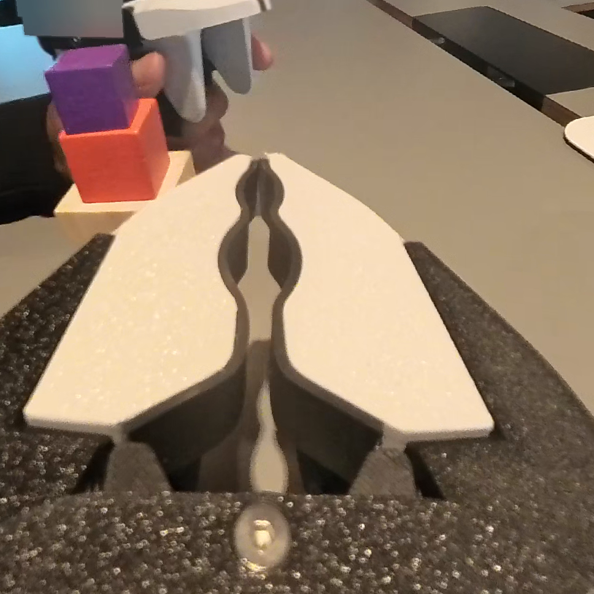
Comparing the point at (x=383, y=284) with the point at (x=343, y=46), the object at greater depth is the point at (x=343, y=46).
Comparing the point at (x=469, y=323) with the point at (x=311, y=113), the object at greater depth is the point at (x=311, y=113).
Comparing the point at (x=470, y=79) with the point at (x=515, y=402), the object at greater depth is the point at (x=470, y=79).
